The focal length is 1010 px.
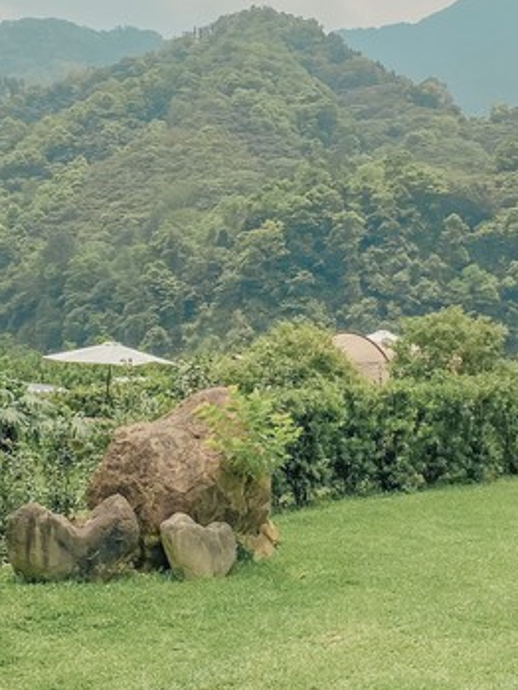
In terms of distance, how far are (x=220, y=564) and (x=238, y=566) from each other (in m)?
0.31

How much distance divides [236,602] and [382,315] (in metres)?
68.2

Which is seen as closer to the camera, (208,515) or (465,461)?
(208,515)

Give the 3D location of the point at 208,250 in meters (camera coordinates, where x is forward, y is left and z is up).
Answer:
(77.50, 3.84, 7.39)

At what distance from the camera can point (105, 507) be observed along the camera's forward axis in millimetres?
8019

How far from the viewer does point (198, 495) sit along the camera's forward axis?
8.47m

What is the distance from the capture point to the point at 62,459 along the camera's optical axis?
431 inches

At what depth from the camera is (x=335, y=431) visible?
11510 mm

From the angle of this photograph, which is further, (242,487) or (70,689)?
(242,487)

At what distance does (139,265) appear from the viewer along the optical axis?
77.3m

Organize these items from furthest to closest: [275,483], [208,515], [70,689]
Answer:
[275,483] → [208,515] → [70,689]

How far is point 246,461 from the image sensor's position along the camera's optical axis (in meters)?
8.54

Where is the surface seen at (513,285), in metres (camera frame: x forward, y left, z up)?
(72.71, -18.44, 4.36)

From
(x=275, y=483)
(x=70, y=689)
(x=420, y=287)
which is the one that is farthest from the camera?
(x=420, y=287)

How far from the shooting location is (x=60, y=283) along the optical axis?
78907 millimetres

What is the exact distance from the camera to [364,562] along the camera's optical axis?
8435 mm

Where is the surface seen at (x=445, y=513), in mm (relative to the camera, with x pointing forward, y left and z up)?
(10478, -1890, -1651)

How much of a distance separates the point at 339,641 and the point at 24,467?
454cm

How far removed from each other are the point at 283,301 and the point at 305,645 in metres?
68.8

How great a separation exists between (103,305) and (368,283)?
1993 centimetres

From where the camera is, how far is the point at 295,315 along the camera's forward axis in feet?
242

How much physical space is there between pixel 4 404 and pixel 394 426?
4.35 meters

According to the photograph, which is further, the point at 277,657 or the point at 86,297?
the point at 86,297
